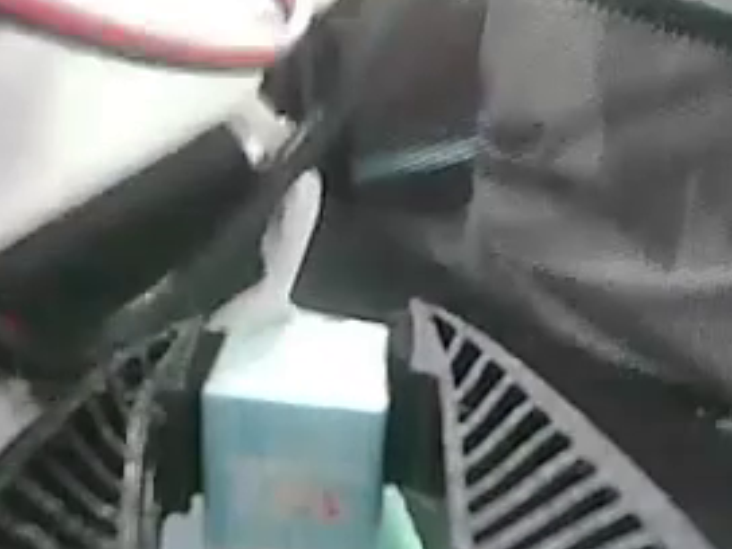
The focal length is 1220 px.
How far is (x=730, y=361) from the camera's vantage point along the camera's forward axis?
0.661m

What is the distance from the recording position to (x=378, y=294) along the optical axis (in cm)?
60.2

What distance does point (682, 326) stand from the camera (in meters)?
0.669

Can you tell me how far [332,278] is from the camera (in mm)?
607

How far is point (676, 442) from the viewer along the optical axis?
1.723ft
